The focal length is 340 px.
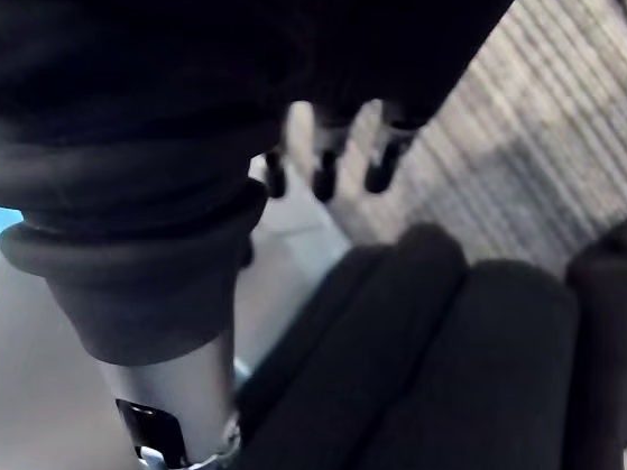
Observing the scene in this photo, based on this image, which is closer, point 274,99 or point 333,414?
point 274,99

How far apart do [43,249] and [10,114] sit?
0.83 inches

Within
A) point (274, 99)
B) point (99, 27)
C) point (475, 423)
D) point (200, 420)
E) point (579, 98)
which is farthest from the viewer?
point (579, 98)

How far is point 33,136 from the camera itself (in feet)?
0.152

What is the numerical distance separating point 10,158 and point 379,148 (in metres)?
0.102

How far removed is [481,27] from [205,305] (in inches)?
3.26

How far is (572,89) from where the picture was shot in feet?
0.754

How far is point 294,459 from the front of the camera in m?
0.106

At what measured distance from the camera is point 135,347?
6.8cm

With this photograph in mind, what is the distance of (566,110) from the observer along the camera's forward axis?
23.4 centimetres

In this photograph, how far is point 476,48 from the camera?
0.082 metres

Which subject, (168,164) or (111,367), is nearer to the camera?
(168,164)

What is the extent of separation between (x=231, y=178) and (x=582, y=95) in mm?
274

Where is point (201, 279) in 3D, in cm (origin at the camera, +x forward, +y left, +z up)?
(6.4, 2.1, -0.8)

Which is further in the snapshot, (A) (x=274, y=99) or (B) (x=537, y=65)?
(B) (x=537, y=65)

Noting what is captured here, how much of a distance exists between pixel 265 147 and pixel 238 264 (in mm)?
26

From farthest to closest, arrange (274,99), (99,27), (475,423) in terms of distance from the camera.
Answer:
(475,423), (274,99), (99,27)

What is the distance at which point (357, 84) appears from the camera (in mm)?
80

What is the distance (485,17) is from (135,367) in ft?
0.338

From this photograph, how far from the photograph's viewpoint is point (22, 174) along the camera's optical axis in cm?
4.8

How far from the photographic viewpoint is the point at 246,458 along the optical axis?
101 millimetres

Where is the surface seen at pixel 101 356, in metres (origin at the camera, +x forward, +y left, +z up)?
(0.070, 0.043, -0.025)

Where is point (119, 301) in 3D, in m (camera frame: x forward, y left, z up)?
(0.060, 0.034, -0.012)
